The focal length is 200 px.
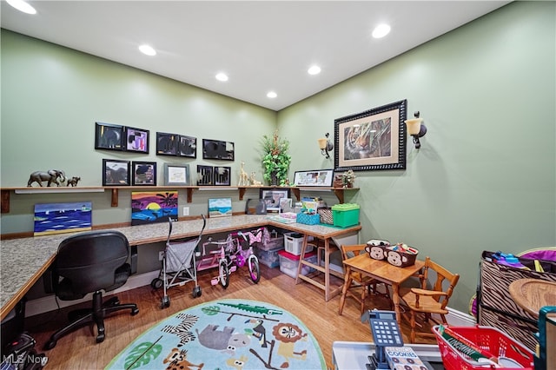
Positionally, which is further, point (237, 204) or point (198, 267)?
point (237, 204)

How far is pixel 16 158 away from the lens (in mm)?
1979

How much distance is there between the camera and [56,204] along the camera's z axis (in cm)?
213

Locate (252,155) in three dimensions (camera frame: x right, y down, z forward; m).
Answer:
(-0.47, -0.55, 3.71)

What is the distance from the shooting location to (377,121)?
8.26 ft

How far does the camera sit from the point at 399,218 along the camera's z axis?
236 cm

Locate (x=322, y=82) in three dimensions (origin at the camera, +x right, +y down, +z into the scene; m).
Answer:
(0.65, -1.51, 2.94)

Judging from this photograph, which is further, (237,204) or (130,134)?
(237,204)

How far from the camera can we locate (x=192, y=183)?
305 centimetres

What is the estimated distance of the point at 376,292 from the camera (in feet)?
7.84

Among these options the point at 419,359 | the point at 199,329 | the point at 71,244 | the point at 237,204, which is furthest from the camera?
the point at 237,204

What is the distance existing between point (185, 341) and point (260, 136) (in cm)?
311

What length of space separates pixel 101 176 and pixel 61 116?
715 mm

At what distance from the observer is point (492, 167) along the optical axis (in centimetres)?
175

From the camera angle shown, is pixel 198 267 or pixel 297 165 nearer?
pixel 198 267

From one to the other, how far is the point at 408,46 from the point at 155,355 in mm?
3781

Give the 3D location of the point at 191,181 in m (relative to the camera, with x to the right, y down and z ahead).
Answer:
(-1.31, -0.06, 3.04)

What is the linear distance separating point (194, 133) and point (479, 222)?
353 cm

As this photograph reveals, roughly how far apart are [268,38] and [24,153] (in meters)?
2.71

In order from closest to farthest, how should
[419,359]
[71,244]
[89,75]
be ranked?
[419,359] → [71,244] → [89,75]

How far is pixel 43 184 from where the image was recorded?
6.86 feet

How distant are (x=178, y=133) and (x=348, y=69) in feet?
8.23

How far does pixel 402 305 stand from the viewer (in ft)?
7.29
